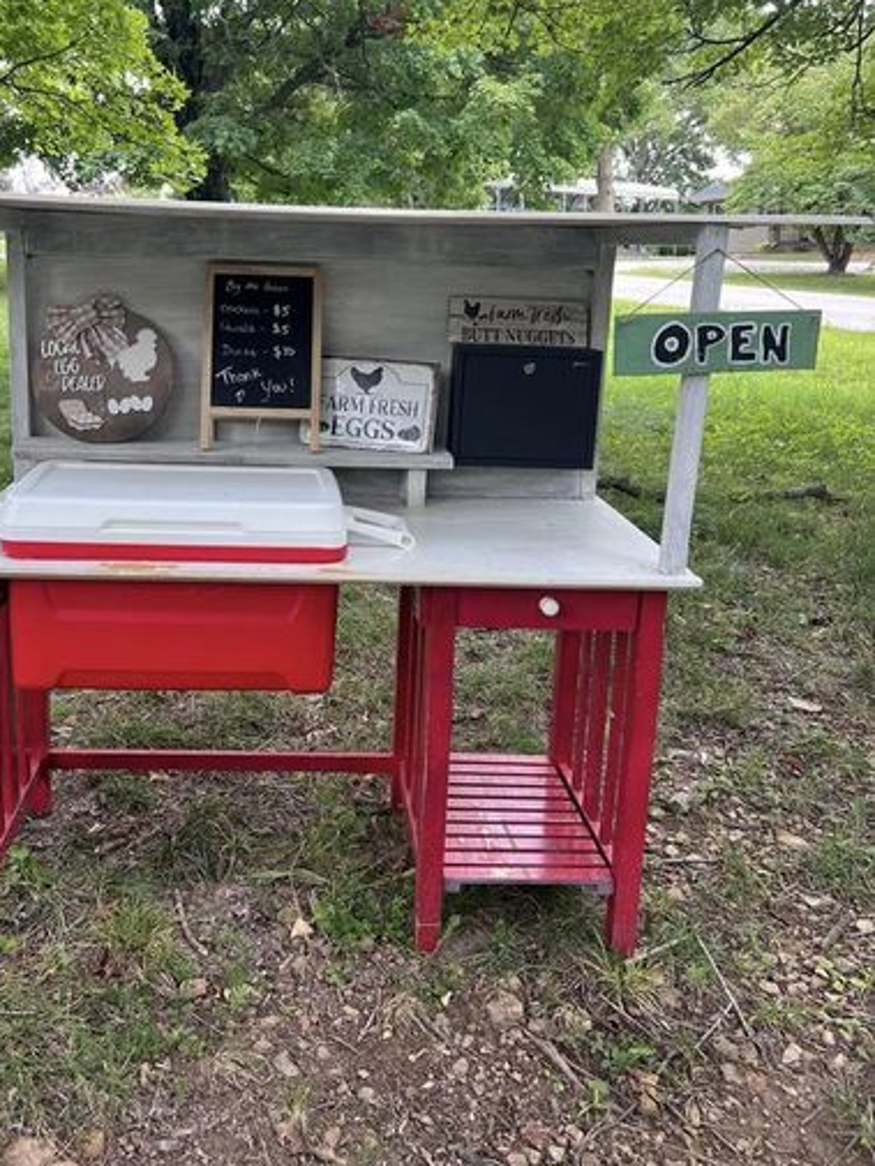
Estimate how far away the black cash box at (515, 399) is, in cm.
258.8
